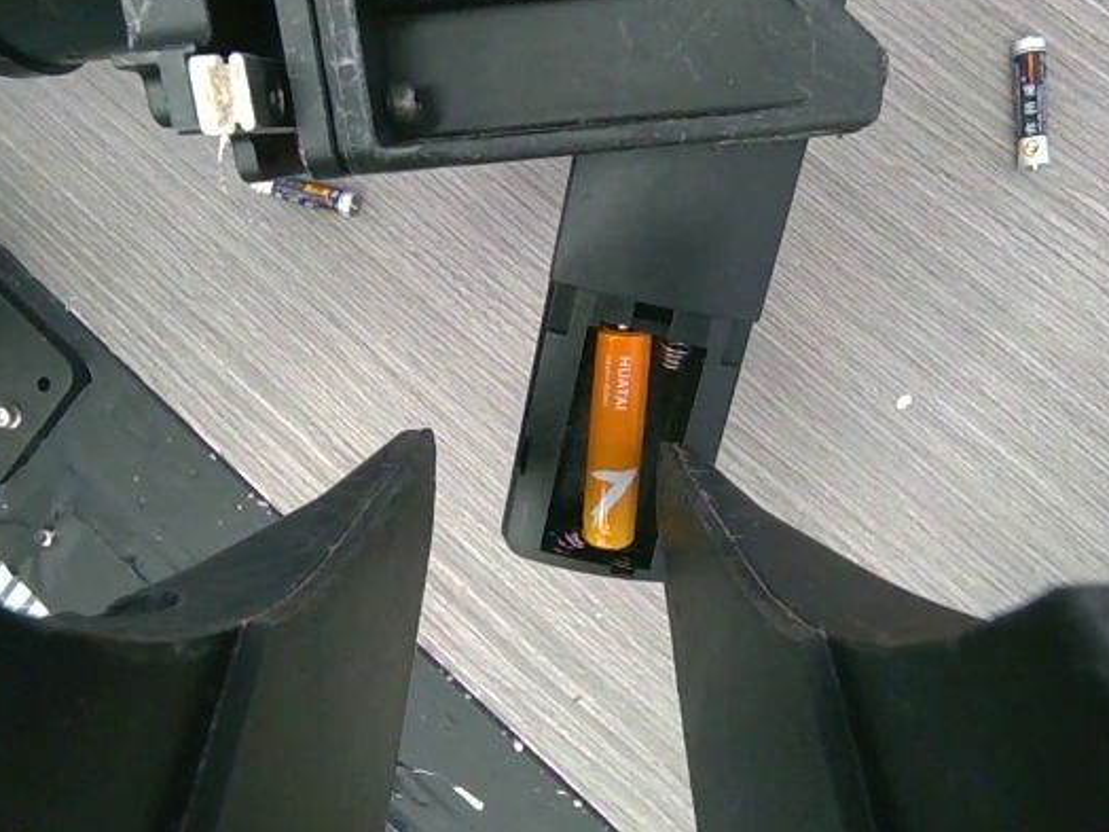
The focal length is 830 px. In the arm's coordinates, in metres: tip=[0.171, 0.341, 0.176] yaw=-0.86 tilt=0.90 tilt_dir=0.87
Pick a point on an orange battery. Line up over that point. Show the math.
Orange battery: at (623, 350)
Where the gripper would land: (548, 455)
Error right in the picture ≈ 0.016 m
Error up in the picture ≈ 0.020 m
Picture right, in the arm's axes = (cos(yaw), sin(yaw)) = (cos(-0.86), sin(-0.86)) = (0.652, -0.758)
Picture up, in the arm's axes = (-sin(yaw), cos(yaw)) = (0.758, 0.652)
Move = error right · picture right + error up · picture up = 0.016 · (0.652, -0.758) + 0.020 · (0.758, 0.652) = (0.026, 0.001) m
New position = tip + move = (0.171, 0.341) + (0.026, 0.001) = (0.197, 0.342) m
Length of the move = √(0.026² + 0.001²) = 0.026 m
Lined up to begin with (within 0.02 m)? 0.026 ≥ 0.02, so no
